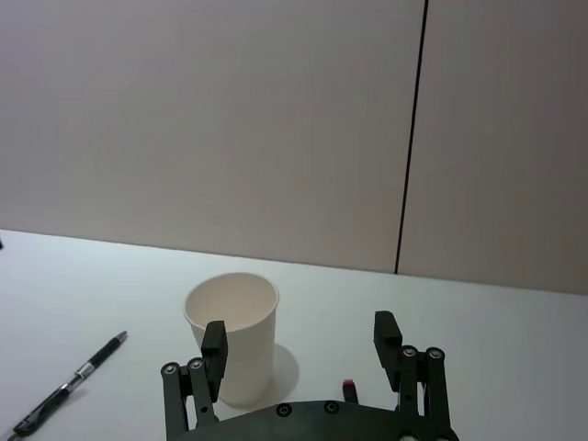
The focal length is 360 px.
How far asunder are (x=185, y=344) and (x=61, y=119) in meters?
0.442

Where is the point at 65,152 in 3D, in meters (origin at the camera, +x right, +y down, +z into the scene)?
(-0.407, -0.122, 0.643)

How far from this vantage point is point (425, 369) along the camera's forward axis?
13.8cm

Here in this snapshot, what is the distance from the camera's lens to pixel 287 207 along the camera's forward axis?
1.876ft

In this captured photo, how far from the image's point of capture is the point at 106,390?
42.4 centimetres

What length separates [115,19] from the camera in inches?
20.06

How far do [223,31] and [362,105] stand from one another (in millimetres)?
209

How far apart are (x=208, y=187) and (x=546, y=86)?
0.478 metres

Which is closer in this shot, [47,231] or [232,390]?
[232,390]

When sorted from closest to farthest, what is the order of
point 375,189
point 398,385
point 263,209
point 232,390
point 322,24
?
point 398,385 → point 232,390 → point 322,24 → point 375,189 → point 263,209

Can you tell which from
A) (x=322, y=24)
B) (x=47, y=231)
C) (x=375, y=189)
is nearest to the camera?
(x=322, y=24)

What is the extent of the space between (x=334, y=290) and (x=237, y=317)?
204 mm

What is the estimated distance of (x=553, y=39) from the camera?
1.262 feet

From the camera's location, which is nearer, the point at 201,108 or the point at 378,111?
the point at 378,111

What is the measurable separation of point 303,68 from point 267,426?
17.85 inches

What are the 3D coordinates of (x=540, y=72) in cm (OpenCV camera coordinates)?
(27.7, -16.6, 40.0)

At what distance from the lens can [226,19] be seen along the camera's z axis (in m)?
0.470

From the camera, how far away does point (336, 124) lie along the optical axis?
19.38 inches

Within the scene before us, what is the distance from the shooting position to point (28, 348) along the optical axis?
48.4cm

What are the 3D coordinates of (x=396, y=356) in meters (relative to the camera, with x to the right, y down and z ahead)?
(0.042, 0.055, 0.144)

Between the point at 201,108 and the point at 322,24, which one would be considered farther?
the point at 201,108

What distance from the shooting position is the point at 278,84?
49.0 centimetres

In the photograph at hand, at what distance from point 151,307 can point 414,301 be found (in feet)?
1.302
